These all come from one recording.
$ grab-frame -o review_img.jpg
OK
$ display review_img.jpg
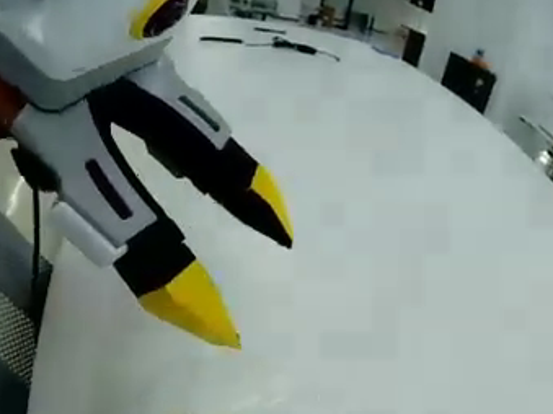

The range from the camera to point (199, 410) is 7 inches.
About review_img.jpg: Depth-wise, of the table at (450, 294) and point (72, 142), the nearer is point (72, 142).
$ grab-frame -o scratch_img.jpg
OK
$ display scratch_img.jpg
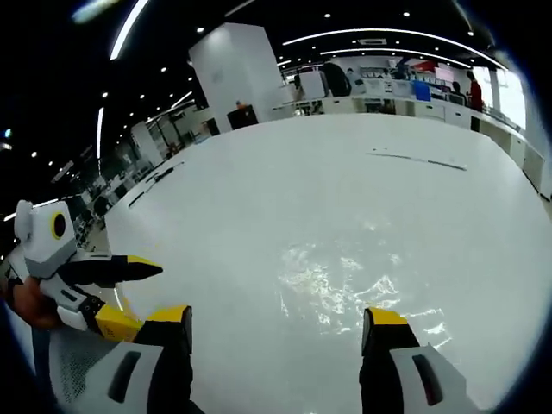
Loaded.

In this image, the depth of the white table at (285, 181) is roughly 16 inches.
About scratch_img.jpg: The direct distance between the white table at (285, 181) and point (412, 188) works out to 11 inches.
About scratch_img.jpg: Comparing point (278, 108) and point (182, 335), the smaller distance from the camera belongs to point (182, 335).
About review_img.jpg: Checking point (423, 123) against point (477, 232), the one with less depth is point (477, 232).
